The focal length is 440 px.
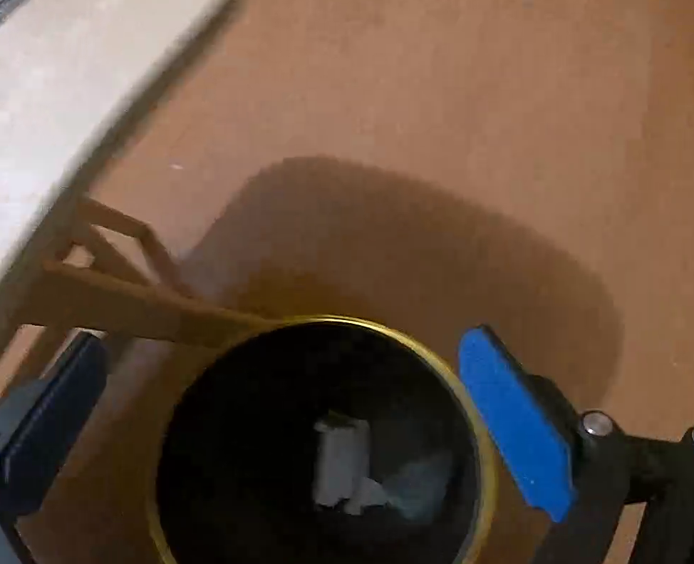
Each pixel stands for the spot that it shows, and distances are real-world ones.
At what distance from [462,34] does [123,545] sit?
1.099m

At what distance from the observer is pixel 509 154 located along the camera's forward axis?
2.105 ft

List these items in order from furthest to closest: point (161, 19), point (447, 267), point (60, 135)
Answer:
point (447, 267), point (161, 19), point (60, 135)

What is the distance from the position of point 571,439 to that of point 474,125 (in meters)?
0.688

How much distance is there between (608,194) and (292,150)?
1.775ft

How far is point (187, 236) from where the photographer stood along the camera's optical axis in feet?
2.390

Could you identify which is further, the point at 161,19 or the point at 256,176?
the point at 256,176

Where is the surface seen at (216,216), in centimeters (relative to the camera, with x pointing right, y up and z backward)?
(-22.6, 11.2, -73.0)

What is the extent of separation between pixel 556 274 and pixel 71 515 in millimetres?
828

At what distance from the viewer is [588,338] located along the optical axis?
0.512 metres

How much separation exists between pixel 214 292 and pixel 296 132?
12.91 inches

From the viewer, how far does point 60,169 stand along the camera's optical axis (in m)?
0.173

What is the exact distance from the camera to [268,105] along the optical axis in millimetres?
813

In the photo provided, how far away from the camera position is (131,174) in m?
0.834

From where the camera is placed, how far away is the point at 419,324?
576 millimetres

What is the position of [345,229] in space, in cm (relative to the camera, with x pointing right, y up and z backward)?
(-0.2, 7.9, -66.0)

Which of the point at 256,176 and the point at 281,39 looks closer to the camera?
the point at 256,176

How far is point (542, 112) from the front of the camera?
65.5 cm

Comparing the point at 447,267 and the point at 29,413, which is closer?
the point at 29,413

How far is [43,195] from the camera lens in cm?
16.9

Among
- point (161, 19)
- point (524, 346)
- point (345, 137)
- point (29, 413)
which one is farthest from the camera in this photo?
point (345, 137)

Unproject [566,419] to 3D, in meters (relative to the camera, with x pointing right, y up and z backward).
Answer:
(0.047, -0.031, -0.083)

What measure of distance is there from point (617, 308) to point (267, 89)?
76.4 centimetres
